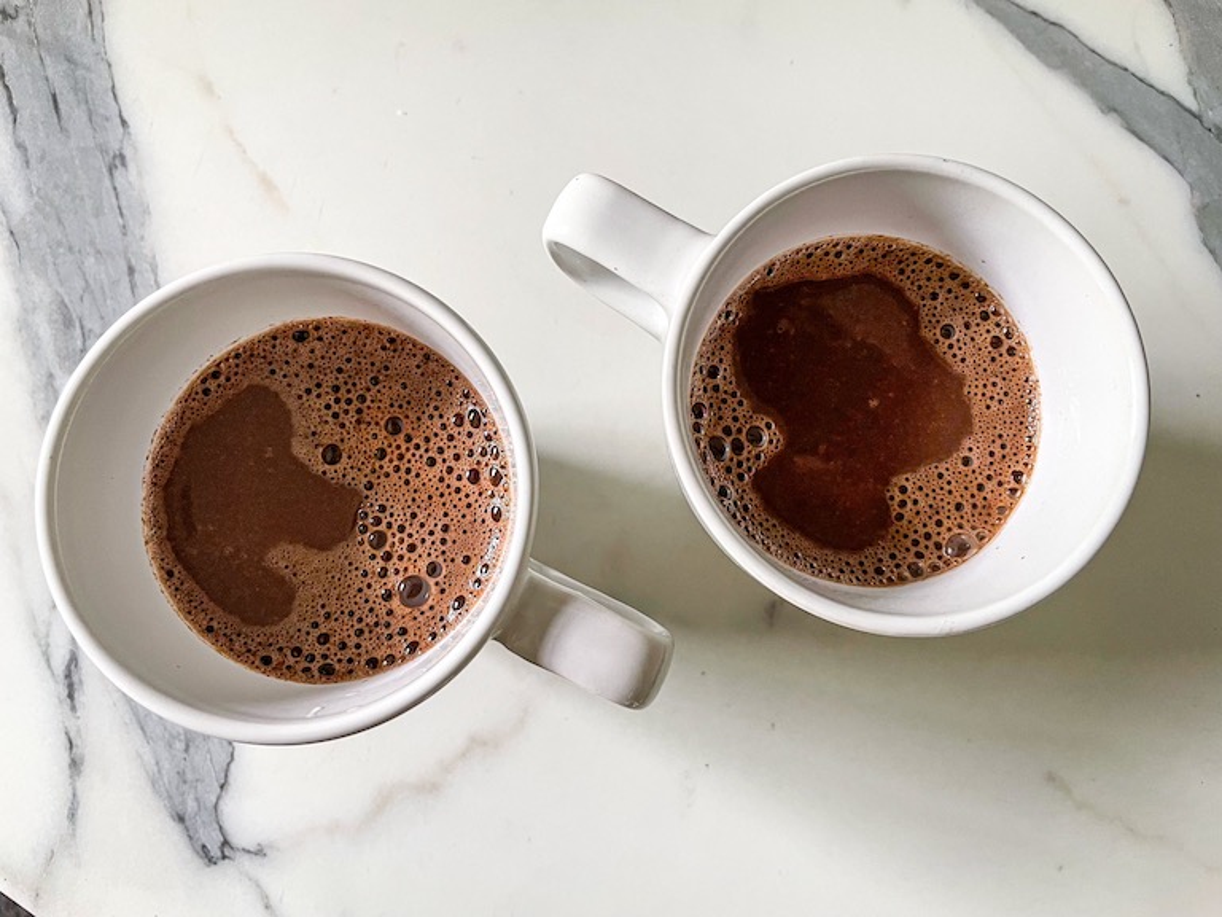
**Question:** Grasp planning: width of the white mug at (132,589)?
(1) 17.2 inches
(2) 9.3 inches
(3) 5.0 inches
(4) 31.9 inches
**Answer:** 3

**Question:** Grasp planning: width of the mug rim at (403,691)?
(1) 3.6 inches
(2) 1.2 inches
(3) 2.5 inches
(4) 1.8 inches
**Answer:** 1

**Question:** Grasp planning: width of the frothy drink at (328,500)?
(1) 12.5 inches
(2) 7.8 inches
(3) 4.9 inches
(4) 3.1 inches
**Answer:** 4

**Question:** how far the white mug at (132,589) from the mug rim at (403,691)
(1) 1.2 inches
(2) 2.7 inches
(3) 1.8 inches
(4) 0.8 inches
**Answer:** 2

